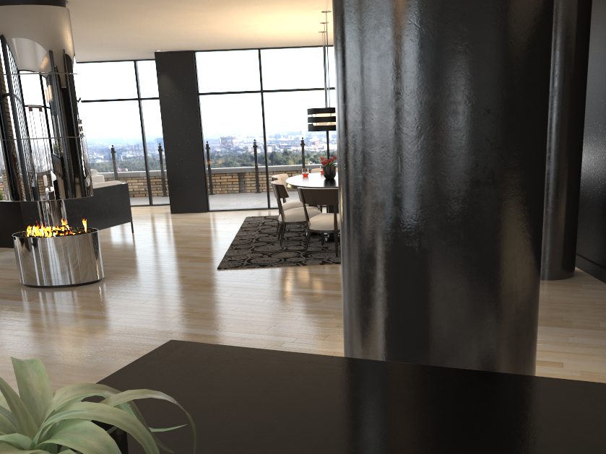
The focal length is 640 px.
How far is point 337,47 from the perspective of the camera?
232cm

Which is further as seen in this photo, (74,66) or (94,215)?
(94,215)

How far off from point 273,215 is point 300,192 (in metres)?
3.34

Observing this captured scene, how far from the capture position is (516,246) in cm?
239

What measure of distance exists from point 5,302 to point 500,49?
17.6ft

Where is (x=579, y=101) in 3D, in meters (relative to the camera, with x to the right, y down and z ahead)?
(2.45, -1.11, 5.70)

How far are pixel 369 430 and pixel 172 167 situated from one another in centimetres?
1072

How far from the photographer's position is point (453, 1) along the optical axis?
2145 mm

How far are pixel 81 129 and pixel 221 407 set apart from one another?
5.82m

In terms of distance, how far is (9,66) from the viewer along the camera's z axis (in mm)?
6181

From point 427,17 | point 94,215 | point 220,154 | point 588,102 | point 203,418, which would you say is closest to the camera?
point 203,418

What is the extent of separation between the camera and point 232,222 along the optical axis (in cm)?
1025

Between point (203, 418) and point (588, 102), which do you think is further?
point (588, 102)

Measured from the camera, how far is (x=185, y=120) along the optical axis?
1127 cm

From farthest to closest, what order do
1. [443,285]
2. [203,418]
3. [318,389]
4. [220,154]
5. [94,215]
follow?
1. [220,154]
2. [94,215]
3. [443,285]
4. [318,389]
5. [203,418]

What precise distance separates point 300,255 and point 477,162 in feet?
17.3

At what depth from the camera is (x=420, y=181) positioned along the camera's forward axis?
2.24 meters

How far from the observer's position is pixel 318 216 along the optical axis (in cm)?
762

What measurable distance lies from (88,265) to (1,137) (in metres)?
1.47

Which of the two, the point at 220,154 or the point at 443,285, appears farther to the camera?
the point at 220,154

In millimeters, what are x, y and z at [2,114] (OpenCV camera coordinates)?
(-2863, -1063, 6308)

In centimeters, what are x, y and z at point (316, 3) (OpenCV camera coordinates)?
(15, -234, 697)

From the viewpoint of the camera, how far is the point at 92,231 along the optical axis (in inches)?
265
